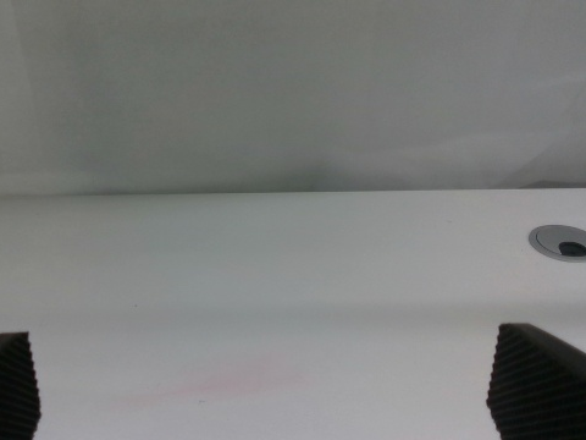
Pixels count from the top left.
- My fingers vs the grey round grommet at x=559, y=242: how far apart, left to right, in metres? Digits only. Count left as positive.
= -0.264
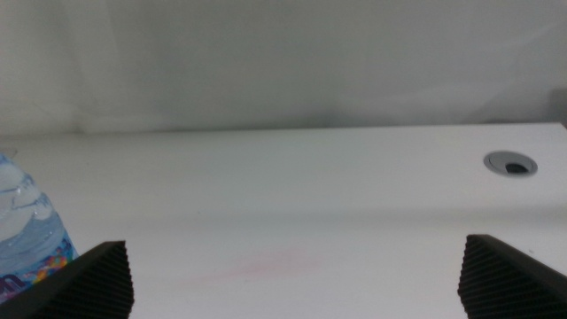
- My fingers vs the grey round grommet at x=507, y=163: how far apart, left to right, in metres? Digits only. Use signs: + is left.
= -0.260
